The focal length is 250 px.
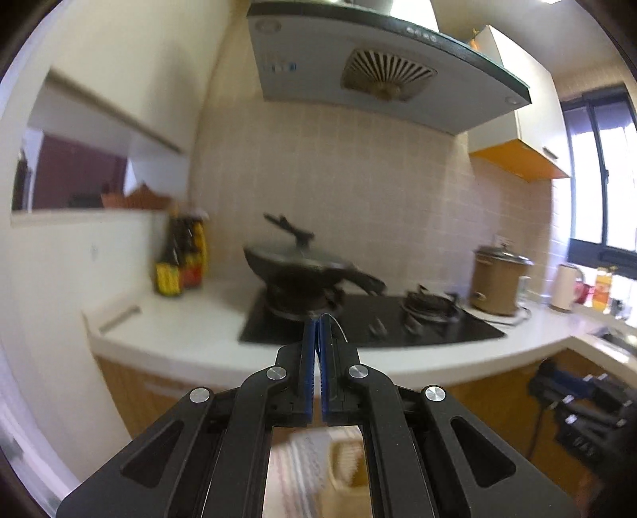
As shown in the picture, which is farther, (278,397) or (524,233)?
(524,233)

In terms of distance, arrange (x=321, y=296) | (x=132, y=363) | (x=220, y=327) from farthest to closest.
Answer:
(x=321, y=296), (x=220, y=327), (x=132, y=363)

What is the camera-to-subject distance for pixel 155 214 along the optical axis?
0.646 meters

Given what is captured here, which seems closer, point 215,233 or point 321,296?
point 321,296

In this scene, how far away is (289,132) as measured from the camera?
2.855 ft

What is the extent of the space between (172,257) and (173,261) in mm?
12

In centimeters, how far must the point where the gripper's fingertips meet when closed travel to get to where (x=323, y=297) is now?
57.2

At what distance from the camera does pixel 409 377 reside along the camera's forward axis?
16.26 inches

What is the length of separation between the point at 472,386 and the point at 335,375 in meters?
0.598

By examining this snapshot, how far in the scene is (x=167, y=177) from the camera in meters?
0.815

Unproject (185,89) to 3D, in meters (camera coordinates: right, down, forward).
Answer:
(-0.475, -0.625, 0.614)

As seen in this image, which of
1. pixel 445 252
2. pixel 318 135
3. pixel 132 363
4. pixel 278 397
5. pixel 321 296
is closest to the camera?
pixel 278 397

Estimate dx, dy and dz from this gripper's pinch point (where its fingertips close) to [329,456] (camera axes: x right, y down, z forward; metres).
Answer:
(0.012, 0.165, 0.066)

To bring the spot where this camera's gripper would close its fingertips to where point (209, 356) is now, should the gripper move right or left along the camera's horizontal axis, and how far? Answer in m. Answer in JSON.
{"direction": "left", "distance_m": 0.197}

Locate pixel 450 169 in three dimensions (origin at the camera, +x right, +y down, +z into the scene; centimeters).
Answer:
(61.0, -43.9, 95.4)

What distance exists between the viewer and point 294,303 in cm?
66.5

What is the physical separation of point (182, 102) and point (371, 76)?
0.666m

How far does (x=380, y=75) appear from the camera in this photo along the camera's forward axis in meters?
0.623

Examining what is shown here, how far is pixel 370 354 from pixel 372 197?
2.189 feet

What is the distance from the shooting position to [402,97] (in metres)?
0.750

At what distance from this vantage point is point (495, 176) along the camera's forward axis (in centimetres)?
98.0

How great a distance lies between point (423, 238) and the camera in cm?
99.8

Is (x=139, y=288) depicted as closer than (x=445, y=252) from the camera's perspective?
Yes

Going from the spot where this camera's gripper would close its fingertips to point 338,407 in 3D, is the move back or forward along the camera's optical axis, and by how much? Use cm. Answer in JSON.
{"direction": "back", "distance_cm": 6.2}

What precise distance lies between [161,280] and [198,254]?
183 millimetres

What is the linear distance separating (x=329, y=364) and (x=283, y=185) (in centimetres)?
89.7

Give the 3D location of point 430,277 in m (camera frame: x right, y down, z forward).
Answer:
(0.508, 0.061, 1.031)
